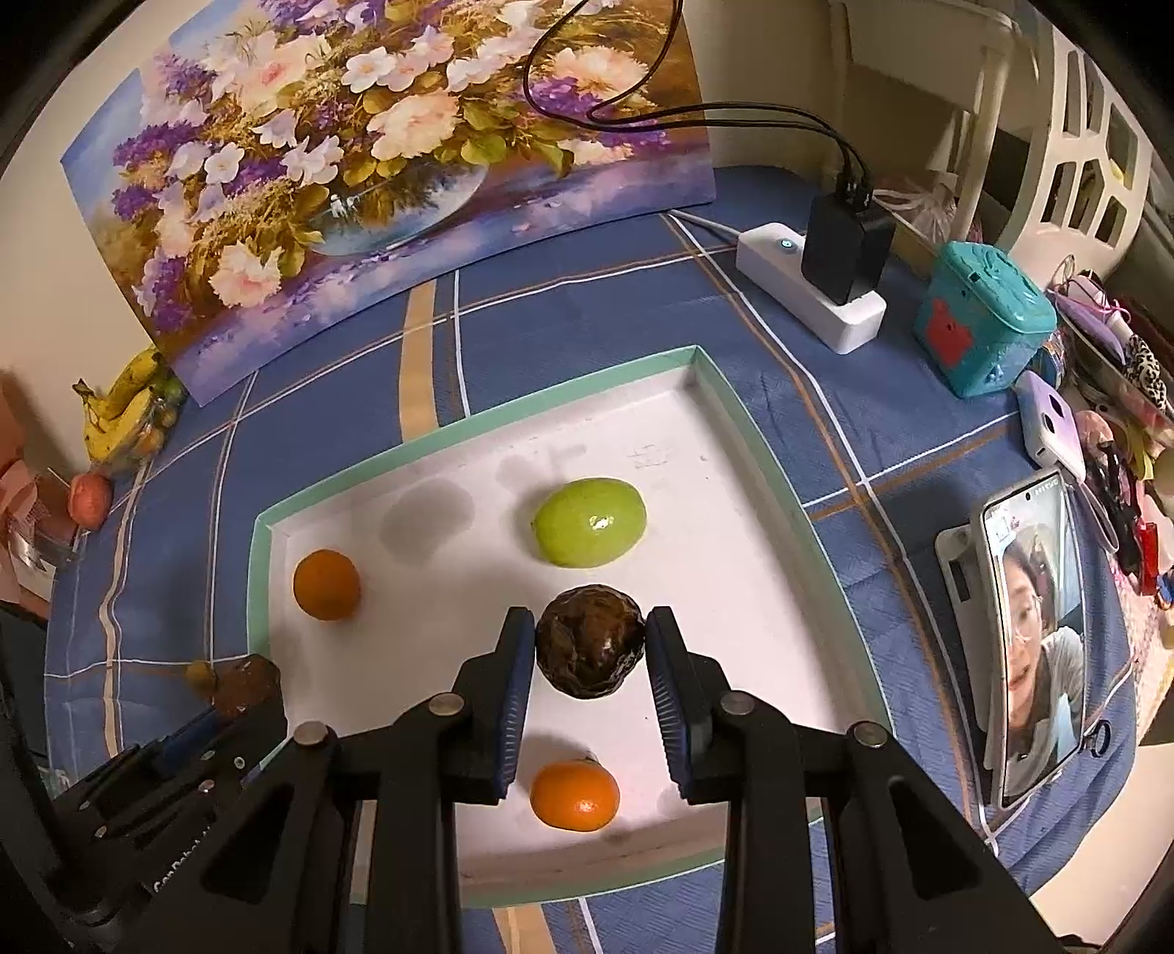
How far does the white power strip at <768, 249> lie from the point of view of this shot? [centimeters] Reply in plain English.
Looking through the camera, the white power strip at <768, 249> is about 26.2 centimeters away.
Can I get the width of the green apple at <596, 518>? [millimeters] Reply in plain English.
A gripper closing on the green apple at <596, 518> needs an opening of about 49 millimeters.
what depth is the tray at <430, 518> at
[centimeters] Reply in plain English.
The tray at <430, 518> is at a depth of 24.0 centimeters.
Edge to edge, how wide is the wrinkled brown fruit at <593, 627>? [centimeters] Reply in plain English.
Measured across, the wrinkled brown fruit at <593, 627> comes to 2.7 centimeters.
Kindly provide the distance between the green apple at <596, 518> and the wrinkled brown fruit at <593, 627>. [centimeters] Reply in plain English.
A string stretched from the green apple at <596, 518> to the wrinkled brown fruit at <593, 627> would measure 8.3 centimeters.
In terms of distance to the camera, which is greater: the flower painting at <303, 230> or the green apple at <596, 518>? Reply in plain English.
For the flower painting at <303, 230> versus the green apple at <596, 518>, the deeper object is the flower painting.
